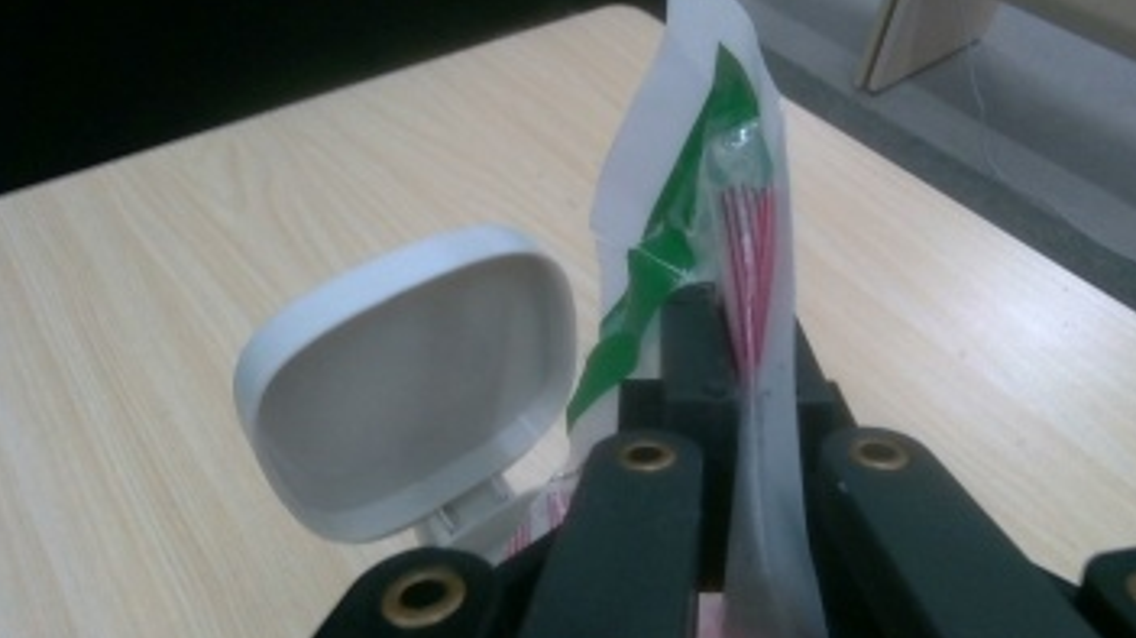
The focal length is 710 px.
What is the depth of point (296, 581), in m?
0.26
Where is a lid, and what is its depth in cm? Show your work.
Position in the image: (402, 377)
Opposite edges: (263, 465), (568, 287)
Size in the image = sqrt((568 - 263)^2 + (465 - 287)^2) = 353 px
Real size: about 7.2 cm
Depth = focal length * real size / size in the image = 710 * 7.2 / 353 = 14.5 cm
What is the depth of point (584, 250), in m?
0.40
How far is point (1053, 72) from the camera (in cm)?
207.7
